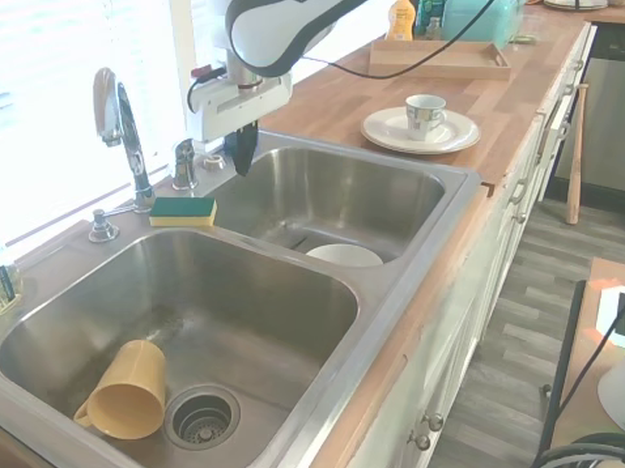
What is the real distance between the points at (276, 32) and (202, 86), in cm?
17.6
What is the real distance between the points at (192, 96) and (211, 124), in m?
0.050
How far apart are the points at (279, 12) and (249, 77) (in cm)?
17.2
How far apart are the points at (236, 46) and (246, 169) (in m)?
0.282
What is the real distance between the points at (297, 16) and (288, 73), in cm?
25.5
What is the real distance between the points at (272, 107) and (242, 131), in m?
0.066
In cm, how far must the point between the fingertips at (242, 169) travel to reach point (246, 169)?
1.4
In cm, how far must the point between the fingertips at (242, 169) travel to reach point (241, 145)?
5.8
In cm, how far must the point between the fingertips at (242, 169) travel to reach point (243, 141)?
6.2
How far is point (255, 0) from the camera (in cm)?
56.2
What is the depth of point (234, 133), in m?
0.798
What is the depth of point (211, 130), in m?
0.739
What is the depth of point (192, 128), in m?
0.735
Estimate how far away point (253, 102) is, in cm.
78.3
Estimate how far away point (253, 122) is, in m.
0.814
